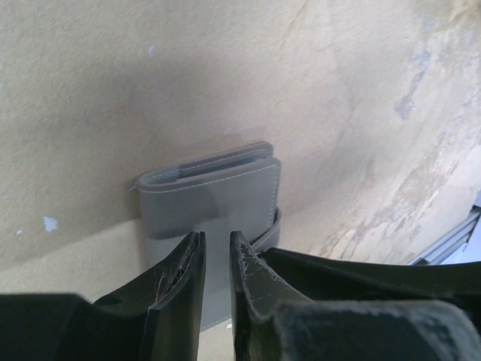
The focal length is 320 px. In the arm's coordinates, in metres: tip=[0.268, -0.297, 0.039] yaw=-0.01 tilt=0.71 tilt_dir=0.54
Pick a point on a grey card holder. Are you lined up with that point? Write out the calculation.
Grey card holder: pixel (210, 195)
Going straight down, the gripper lands at: (202, 225)
Offset right in the picture: about 0.005 m
Offset up in the picture: about 0.015 m
Picture right, in the arm's axes = (cos(yaw), sin(yaw)) = (cos(-0.01), sin(-0.01)) = (1.000, -0.010)
Picture up, in the arm's axes = (-sin(yaw), cos(yaw)) = (0.010, 1.000)
Move = offset right * picture right + offset up * picture up = 0.005 * (1.000, -0.010) + 0.015 * (0.010, 1.000) = (0.005, 0.015) m
Goal = tip + move = (0.268, -0.297) + (0.005, 0.015) = (0.273, -0.282) m
Distance to move = sqrt(0.005^2 + 0.015^2) = 0.016 m
Lined up (within 0.02 m)? 0.016 < 0.02, so yes
